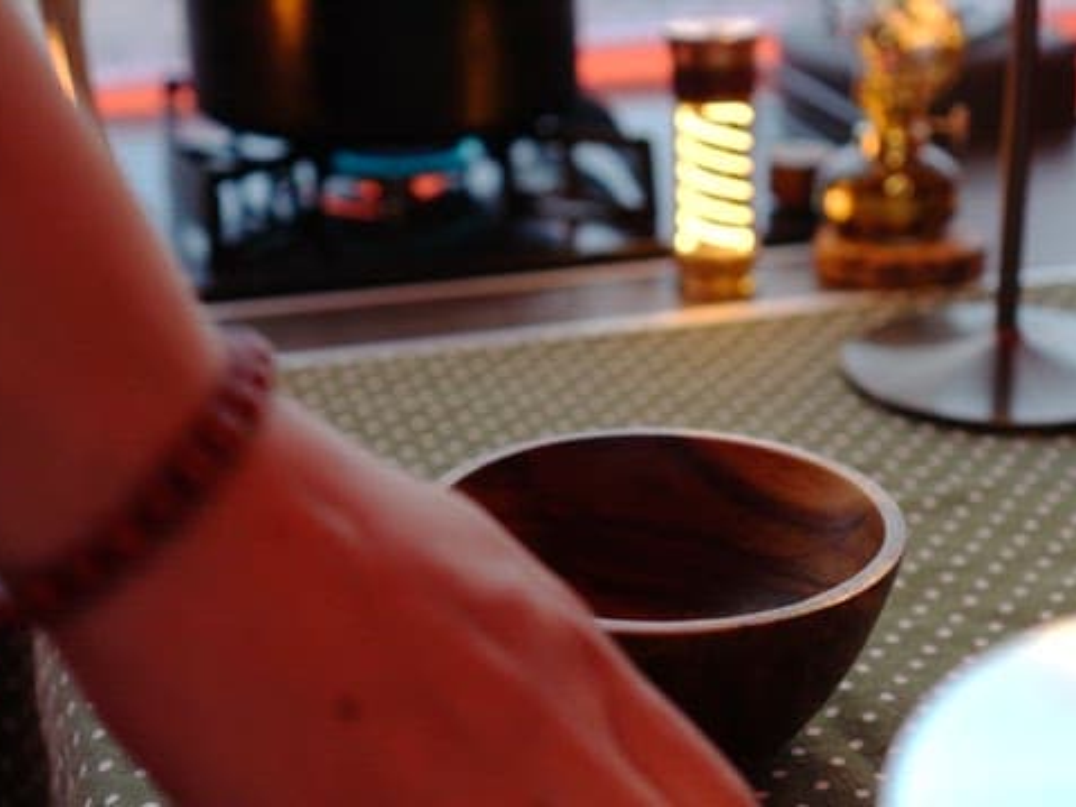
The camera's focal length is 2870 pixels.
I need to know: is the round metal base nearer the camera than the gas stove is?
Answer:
Yes
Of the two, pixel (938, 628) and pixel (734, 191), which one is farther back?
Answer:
Pixel (734, 191)
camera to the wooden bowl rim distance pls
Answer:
Roughly 0.953 meters
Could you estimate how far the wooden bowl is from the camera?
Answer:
Roughly 0.964 meters
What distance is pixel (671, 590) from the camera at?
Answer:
Roughly 0.966 meters
